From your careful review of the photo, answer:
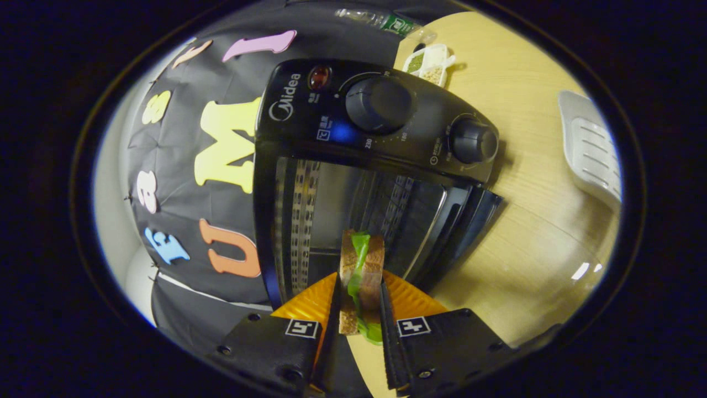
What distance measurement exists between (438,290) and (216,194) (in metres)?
0.670

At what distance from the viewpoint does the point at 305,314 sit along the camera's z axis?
7.3 centimetres

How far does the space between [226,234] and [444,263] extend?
2.212ft

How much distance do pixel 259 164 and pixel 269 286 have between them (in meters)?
0.122

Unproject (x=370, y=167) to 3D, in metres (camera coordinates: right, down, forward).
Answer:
(0.009, -0.022, 0.097)

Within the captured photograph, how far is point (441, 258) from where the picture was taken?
6.38 inches

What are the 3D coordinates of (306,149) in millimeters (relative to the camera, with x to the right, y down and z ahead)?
(-24, -29, 82)

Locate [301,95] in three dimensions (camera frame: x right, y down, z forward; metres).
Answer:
(-0.025, -0.056, 0.066)

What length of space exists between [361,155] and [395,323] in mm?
96

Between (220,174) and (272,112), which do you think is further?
(220,174)

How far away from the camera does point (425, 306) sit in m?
0.076

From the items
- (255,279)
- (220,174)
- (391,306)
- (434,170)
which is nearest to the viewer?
(391,306)

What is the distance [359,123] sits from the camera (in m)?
0.076

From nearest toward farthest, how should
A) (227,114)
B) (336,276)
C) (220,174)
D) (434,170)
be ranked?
(434,170), (336,276), (227,114), (220,174)

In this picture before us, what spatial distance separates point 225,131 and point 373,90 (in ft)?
1.901

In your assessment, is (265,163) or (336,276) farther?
(336,276)

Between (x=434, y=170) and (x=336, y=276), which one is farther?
(x=336, y=276)

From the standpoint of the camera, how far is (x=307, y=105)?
0.227ft

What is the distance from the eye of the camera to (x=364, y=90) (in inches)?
2.51

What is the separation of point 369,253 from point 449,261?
0.317 ft

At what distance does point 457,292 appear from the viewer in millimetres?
151

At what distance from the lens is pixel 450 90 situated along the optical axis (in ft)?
0.552

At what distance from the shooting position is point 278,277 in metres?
0.130
